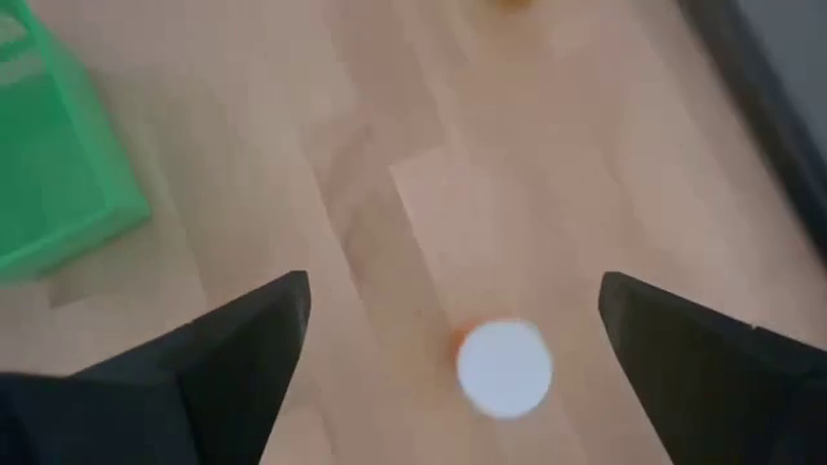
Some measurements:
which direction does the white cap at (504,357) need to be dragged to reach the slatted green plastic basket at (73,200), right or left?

left

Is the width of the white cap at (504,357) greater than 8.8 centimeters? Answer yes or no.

no

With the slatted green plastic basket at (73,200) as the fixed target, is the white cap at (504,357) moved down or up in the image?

up

